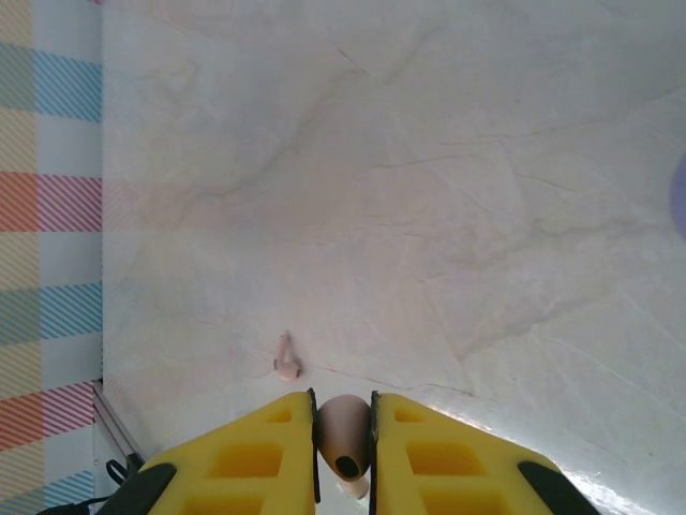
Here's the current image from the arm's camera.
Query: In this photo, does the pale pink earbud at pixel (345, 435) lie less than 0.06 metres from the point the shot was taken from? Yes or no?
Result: no
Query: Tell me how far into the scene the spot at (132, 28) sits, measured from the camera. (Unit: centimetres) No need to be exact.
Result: About 51 centimetres from the camera.
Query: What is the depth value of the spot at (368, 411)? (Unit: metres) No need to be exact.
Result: About 0.09 metres from the camera.
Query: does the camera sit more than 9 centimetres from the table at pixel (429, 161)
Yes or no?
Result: yes
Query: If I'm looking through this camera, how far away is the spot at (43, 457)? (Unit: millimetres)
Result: 695 millimetres.
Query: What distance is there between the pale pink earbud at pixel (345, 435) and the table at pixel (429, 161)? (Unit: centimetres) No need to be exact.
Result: Best guess: 16 centimetres.
